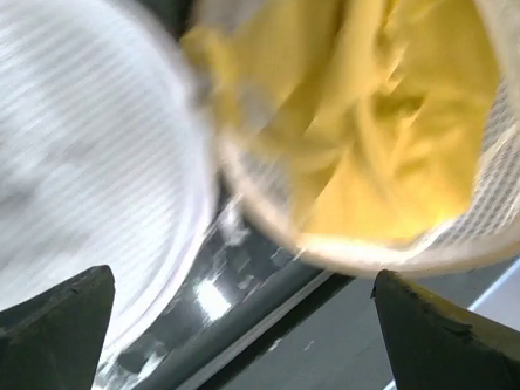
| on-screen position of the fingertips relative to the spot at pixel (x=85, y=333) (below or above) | above |
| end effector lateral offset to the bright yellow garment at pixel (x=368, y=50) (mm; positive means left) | -37 |
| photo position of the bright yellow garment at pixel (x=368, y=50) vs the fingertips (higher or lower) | higher |
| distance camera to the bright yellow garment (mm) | 138 |
